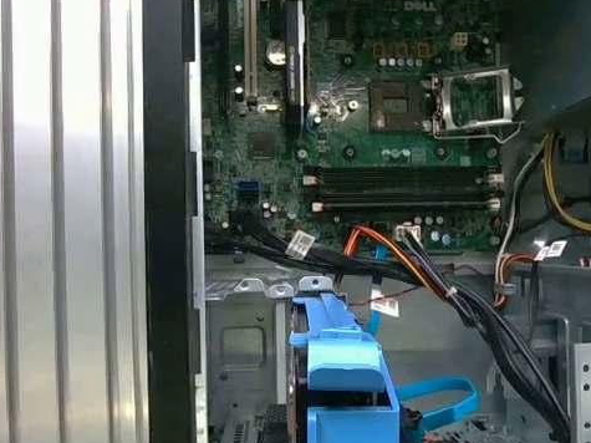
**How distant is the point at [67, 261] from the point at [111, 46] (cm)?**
About 18.2 centimeters.

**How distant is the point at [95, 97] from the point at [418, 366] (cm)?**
About 35.1 centimeters.

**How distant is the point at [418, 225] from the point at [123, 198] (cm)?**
About 23.9 centimeters.

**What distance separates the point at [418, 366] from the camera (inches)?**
The point at [418, 366] sits about 16.3 inches away.

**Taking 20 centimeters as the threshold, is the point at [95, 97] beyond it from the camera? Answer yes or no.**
yes

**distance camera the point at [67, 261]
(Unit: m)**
Somewhere near 0.403 meters.

